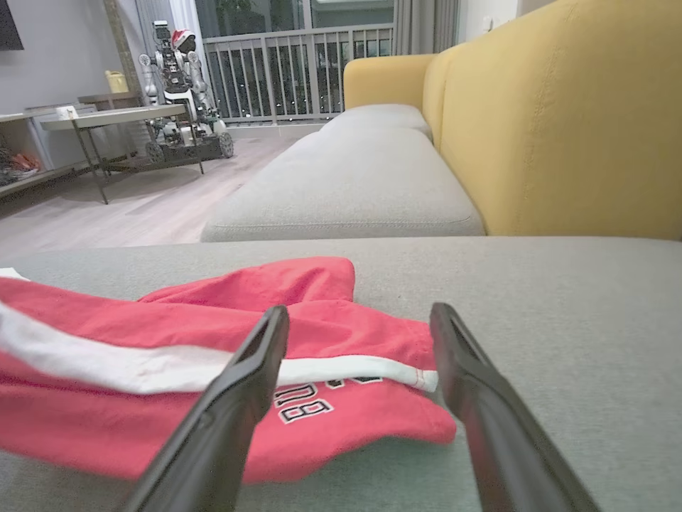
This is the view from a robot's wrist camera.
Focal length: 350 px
Input: The spot at pixel (564, 52) — depth?
Output: 46.7 cm.
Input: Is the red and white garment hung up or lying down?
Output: Lying down.
Input: Need the closer of the spot at pixel (390, 129) and the spot at pixel (358, 70) to the camera.
Output: The spot at pixel (390, 129).
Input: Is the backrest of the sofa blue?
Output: No, it is yellow.
Input: What is the distance between the camera and the spot at pixel (394, 425)?
Output: 18.1 cm.
Input: I need to know which of the spot at pixel (134, 169) and the garment at (182, 363) is farther from the camera.
Output: The spot at pixel (134, 169).
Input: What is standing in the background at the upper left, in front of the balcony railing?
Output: A wheeled robot.
